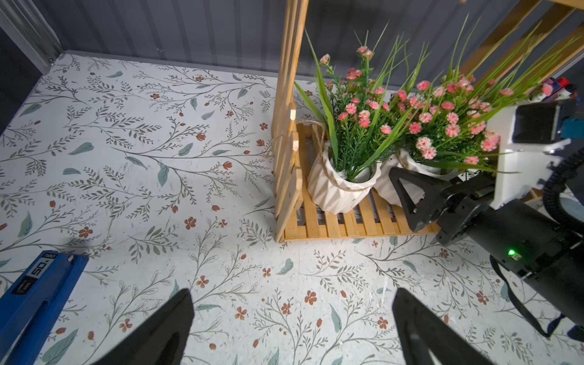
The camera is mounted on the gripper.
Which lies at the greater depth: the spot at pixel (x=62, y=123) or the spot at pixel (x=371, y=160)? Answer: spot at pixel (x=62, y=123)
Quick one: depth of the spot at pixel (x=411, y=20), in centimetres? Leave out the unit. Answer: 45.0
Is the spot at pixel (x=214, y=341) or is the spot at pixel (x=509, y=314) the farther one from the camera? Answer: spot at pixel (x=509, y=314)
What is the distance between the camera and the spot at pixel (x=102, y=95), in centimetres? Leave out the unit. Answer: 37.1
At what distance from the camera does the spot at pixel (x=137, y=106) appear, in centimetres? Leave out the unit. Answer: 37.4
